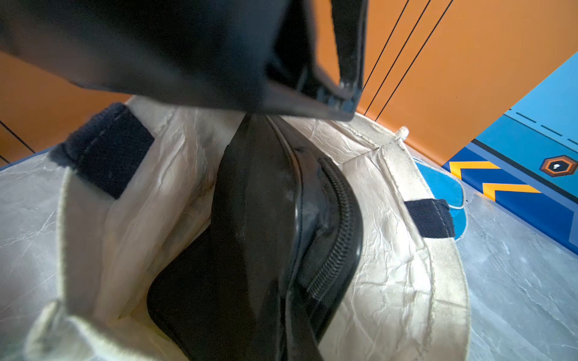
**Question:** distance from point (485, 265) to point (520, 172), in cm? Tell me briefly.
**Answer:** Measured in 3D, the distance from point (485, 265) to point (520, 172) is 23.1 centimetres.

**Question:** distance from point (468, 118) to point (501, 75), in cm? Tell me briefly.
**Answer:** Measured in 3D, the distance from point (468, 118) to point (501, 75) is 8.8 centimetres.

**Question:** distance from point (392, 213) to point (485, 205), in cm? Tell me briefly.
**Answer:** Measured in 3D, the distance from point (392, 213) to point (485, 205) is 42.3 centimetres.

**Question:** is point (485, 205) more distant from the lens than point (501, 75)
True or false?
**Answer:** True

